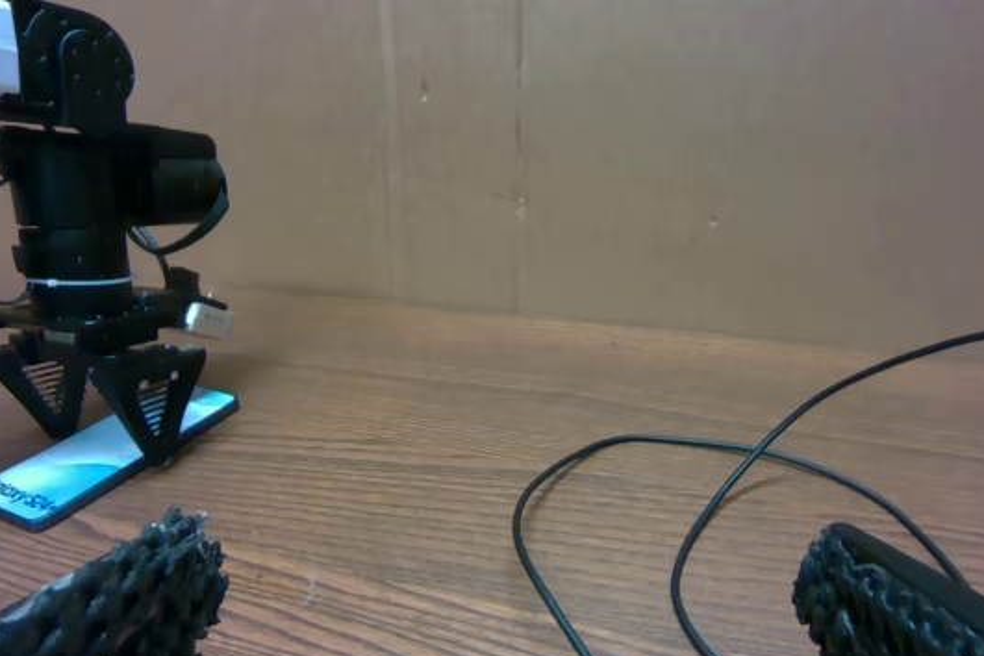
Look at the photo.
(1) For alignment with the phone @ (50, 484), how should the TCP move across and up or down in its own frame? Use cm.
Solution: left 30.6 cm, down 17.7 cm
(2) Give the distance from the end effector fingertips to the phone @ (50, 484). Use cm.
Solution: 42.3 cm
